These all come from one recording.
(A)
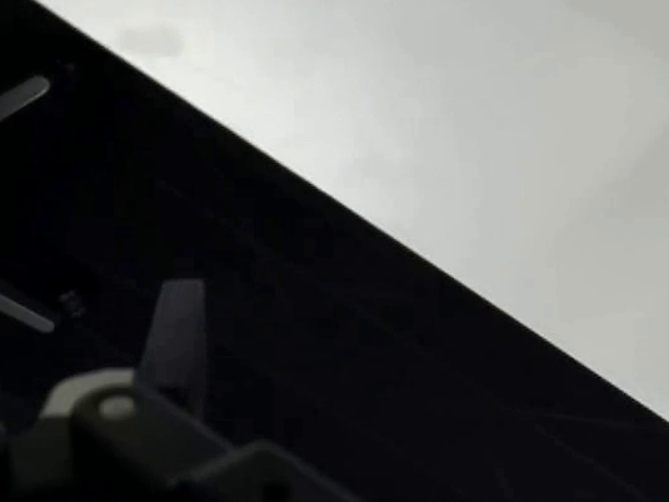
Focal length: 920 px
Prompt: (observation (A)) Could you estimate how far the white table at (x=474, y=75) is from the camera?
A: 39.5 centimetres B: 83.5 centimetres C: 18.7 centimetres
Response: A: 39.5 centimetres

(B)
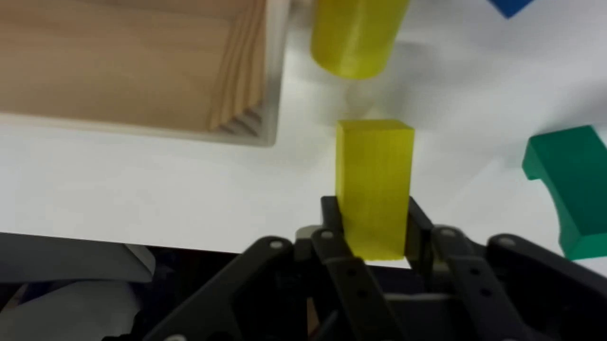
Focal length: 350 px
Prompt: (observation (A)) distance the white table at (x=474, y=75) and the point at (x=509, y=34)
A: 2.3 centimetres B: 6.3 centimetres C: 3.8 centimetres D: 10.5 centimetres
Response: A: 2.3 centimetres

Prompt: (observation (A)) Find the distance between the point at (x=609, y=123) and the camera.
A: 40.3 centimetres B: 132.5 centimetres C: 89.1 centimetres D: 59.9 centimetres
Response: A: 40.3 centimetres

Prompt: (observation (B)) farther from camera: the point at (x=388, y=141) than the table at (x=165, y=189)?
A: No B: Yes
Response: A: No

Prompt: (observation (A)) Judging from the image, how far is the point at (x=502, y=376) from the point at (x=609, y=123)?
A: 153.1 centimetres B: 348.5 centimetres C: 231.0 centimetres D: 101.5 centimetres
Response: D: 101.5 centimetres

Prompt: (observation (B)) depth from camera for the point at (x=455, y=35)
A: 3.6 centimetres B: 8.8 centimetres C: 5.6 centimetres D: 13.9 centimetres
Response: D: 13.9 centimetres

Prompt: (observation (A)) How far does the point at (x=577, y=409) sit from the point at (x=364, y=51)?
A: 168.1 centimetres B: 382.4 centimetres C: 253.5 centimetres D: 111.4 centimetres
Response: D: 111.4 centimetres

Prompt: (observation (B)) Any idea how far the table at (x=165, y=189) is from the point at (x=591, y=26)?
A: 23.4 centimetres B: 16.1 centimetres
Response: A: 23.4 centimetres

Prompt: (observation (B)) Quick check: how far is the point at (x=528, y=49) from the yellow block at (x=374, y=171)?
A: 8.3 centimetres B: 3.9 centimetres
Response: A: 8.3 centimetres

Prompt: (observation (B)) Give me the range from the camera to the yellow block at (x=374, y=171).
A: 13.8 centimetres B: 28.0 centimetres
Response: A: 13.8 centimetres

